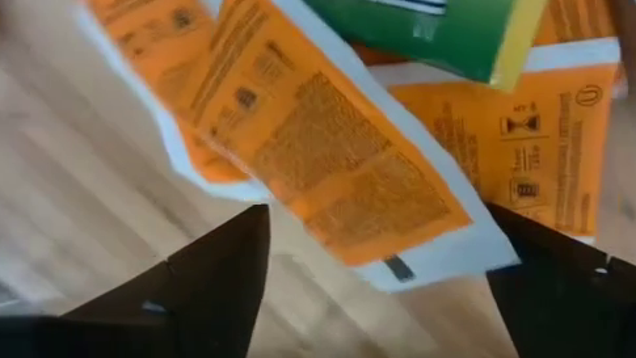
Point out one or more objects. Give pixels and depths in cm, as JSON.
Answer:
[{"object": "orange sachet", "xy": [333, 158], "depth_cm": 8.0}]

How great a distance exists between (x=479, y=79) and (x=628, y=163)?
4.8 centimetres

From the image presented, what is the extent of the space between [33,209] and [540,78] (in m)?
0.277

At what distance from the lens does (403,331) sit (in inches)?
7.21

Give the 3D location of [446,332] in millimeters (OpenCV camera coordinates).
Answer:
(52, 61, 171)

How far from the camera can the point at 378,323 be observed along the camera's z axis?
0.613ft

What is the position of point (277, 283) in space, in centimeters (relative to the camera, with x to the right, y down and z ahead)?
(-1.8, 4.8, 19.9)

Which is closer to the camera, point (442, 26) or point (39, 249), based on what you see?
point (442, 26)

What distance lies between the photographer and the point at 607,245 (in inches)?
4.38

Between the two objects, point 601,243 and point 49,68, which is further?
point 49,68

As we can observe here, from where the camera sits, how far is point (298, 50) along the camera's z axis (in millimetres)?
75

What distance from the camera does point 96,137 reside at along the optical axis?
17.9 cm

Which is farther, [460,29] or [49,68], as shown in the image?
[49,68]

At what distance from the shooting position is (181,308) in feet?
0.204

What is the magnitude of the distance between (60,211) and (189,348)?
0.218 metres

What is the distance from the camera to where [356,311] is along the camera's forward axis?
0.188m

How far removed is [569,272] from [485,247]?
1.5cm

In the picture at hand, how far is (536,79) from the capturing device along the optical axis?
0.079 m
